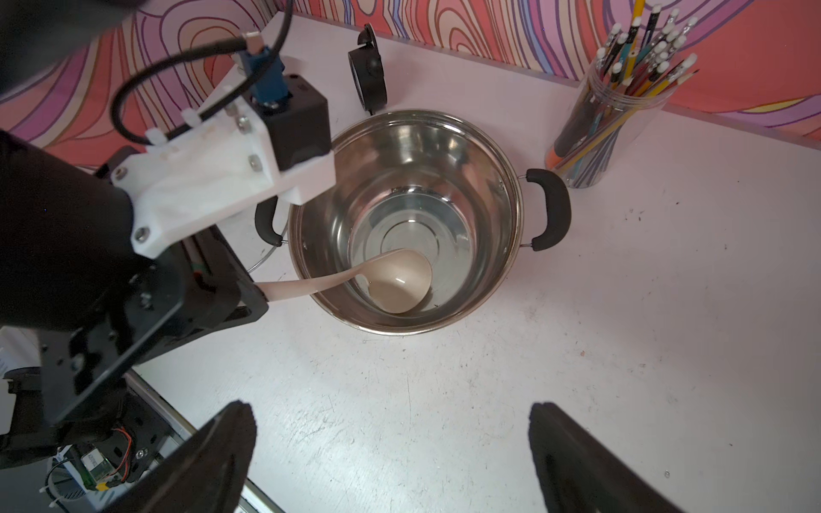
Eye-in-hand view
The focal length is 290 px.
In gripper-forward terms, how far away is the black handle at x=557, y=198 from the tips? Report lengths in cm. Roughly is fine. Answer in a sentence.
The fingertips would draw level with the black handle at x=557, y=198 after a forward move of 22 cm.
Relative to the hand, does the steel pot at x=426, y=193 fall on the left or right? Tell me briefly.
The steel pot at x=426, y=193 lies to the gripper's right.
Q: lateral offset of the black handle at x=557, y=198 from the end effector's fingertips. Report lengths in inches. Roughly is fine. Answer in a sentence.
With respect to the gripper tips, the lateral displacement of the black handle at x=557, y=198 is 6 in right.
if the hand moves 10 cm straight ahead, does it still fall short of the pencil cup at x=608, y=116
yes
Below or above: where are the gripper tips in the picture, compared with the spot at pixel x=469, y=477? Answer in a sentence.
The gripper tips appear above the spot at pixel x=469, y=477 in the picture.
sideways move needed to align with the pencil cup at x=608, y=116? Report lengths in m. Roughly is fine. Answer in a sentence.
Taken left-right from the claw, the pencil cup at x=608, y=116 is located 0.23 m right.
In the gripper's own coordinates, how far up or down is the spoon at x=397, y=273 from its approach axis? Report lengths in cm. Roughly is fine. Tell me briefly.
The gripper should go 11 cm down.
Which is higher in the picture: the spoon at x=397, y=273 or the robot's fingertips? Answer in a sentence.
The spoon at x=397, y=273 is higher in the picture.
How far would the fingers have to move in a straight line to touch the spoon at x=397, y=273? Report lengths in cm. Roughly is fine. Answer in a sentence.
Distance from the claw tips to the spoon at x=397, y=273 is estimated at 30 cm.
